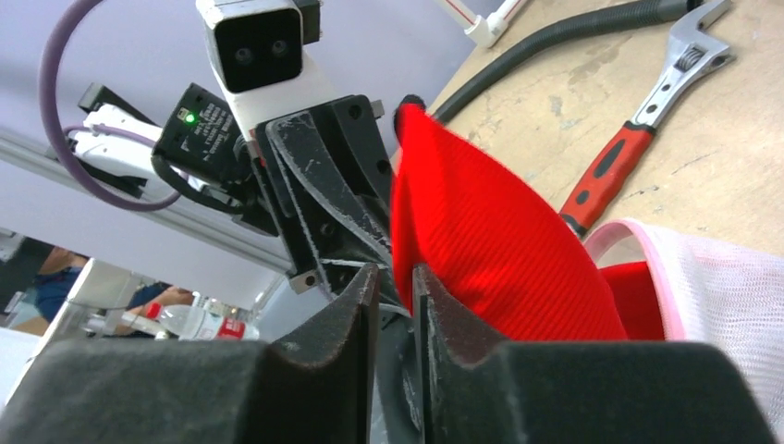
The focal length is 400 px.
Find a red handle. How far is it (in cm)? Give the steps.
Location: (597, 189)
Endpoints: (592, 164), (622, 186)
Span in the image = √((622 - 592)² + (186 - 164)²) = 37 px
Real span ≈ 3.2 cm
Depth = focal length · real span / span in the image = 400 · 3.2 / 37 = 34.6 cm
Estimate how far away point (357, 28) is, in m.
0.671
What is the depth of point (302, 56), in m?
0.210
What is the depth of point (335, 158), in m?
0.209
